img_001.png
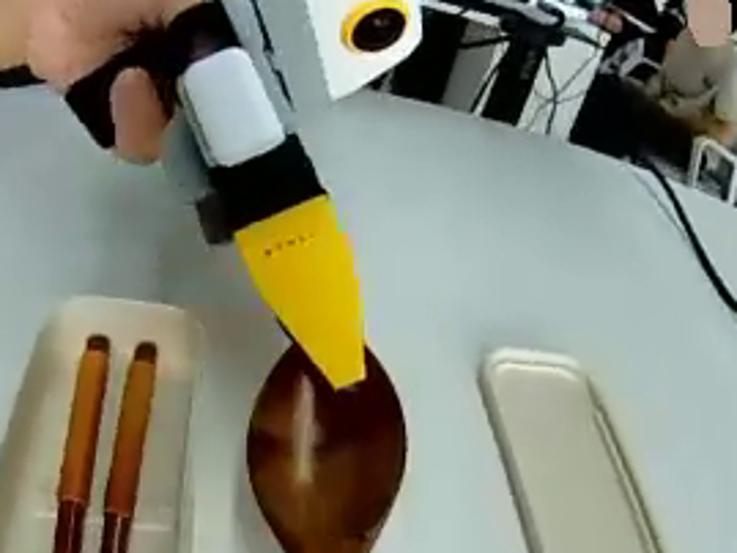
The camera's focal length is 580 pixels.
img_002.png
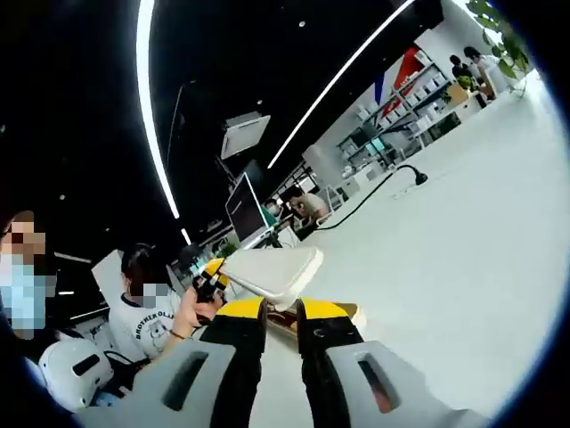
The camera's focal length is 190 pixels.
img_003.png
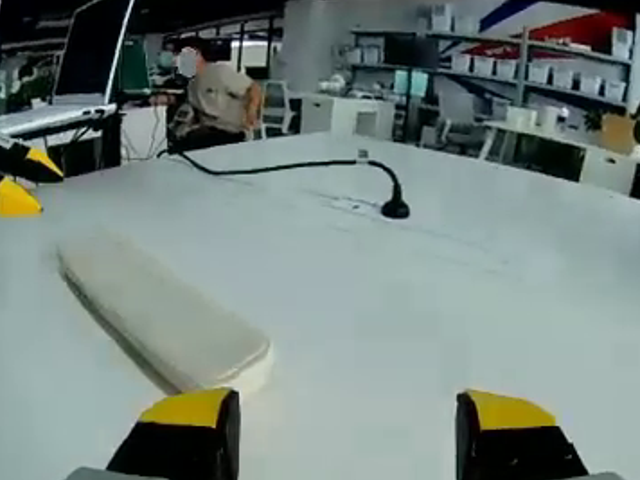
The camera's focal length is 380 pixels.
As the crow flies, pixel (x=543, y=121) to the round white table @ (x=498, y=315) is 2794 mm.
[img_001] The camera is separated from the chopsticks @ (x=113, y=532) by 129 mm.
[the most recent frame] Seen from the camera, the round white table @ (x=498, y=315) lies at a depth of 272 mm.
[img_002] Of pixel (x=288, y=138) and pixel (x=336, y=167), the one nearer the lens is pixel (x=288, y=138).
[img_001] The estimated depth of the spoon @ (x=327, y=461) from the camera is 133 mm.
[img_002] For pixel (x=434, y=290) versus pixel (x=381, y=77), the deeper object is pixel (x=381, y=77).
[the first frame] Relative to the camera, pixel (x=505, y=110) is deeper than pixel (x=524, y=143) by 167 mm.
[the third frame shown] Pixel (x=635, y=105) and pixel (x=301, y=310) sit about 4881 mm from each other.
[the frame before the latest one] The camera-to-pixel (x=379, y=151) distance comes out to 3288 mm.
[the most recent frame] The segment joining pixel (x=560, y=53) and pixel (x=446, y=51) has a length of 1566 mm.
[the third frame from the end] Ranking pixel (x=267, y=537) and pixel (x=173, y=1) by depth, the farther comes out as pixel (x=173, y=1).
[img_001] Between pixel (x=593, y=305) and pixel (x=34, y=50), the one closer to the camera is pixel (x=34, y=50).
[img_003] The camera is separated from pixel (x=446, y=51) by 4487 mm.
